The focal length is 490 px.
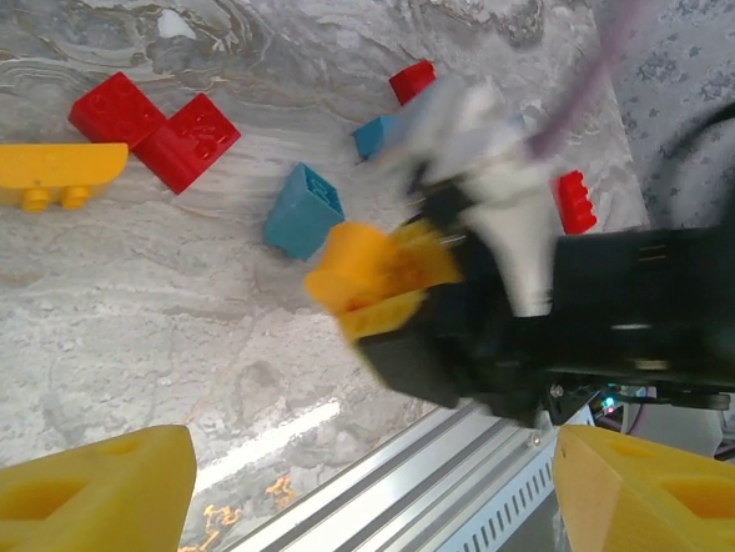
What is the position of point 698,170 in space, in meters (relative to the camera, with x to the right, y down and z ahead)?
(0.456, -0.146, 0.667)

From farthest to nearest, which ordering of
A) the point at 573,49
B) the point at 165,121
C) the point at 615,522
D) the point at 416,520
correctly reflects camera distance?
the point at 573,49
the point at 416,520
the point at 165,121
the point at 615,522

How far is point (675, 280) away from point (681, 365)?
30 mm

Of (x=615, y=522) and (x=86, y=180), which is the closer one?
(x=615, y=522)

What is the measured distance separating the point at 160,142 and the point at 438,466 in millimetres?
291

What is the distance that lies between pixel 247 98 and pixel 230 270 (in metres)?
0.11

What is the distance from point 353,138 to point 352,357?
158 millimetres

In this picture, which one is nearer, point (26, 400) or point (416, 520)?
point (26, 400)

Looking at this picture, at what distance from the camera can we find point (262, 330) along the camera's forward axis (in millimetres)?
294

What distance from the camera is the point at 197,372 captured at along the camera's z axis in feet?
0.88

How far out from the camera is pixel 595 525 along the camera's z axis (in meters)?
0.08

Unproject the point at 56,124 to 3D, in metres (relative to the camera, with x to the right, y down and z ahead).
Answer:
(-0.155, -0.075, 0.240)

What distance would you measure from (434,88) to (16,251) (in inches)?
7.93

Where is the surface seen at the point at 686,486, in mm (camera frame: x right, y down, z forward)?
(45, 30, 69)

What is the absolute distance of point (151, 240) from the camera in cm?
26.1

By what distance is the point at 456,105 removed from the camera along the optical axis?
0.16 metres

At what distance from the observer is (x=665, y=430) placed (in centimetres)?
61.7

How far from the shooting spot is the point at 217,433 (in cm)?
27.0

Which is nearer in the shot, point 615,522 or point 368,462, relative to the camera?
point 615,522

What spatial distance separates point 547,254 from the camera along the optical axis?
0.19 meters

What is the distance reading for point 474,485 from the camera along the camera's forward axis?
15.35 inches

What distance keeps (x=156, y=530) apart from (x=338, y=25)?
1.193ft

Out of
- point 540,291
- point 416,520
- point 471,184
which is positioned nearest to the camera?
point 471,184
